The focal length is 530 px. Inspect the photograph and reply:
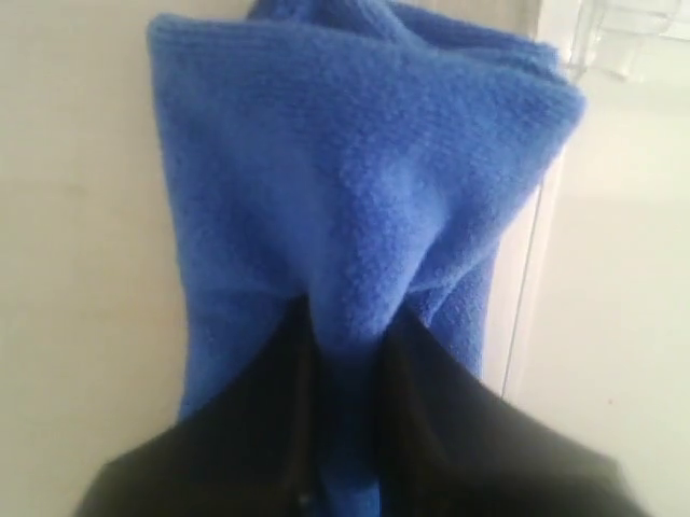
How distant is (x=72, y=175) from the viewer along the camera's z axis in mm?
124

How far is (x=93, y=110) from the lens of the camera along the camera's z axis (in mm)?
122

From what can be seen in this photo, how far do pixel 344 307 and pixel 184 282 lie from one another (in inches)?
1.83

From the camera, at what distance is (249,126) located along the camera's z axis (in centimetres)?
10.3

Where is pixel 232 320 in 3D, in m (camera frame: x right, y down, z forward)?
(-0.025, 0.020, 0.122)

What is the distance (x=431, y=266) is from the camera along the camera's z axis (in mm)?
110

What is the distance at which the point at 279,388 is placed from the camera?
81 millimetres

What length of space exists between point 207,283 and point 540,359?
104 millimetres

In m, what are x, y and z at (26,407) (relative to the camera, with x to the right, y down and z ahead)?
(-0.078, 0.042, 0.131)

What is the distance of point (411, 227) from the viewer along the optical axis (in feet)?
0.328

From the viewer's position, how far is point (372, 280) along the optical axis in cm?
9.8

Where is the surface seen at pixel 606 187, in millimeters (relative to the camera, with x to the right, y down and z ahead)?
(77, -14, 157)

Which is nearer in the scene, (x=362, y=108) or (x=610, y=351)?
(x=362, y=108)

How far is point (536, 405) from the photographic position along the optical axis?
0.166 meters

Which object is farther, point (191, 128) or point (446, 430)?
point (191, 128)

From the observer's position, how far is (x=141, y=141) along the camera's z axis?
126 mm

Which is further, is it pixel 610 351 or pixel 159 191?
pixel 610 351

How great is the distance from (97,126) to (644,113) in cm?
14.7

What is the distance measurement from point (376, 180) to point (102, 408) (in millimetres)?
94

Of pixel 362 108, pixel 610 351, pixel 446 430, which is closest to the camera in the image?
pixel 446 430

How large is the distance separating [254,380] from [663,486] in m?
0.173

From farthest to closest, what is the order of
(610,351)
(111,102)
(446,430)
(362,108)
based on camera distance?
(610,351), (111,102), (362,108), (446,430)

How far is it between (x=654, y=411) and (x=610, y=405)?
0.059ft
